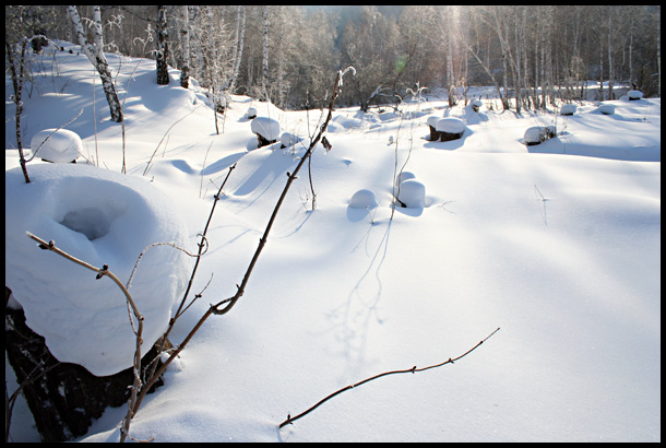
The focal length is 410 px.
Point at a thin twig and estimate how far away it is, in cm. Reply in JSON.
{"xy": [259, 248], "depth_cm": 84.3}
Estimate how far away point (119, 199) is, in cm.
127.7
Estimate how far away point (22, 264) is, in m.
1.128
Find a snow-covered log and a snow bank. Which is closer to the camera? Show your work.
Snow-covered log: at (57, 145), depth ≈ 332.7 cm
Snow bank: at (96, 240), depth ≈ 122.5 cm
Compare the depths: 122.5 < 332.7
Closer to the camera: snow bank
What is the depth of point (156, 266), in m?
1.214
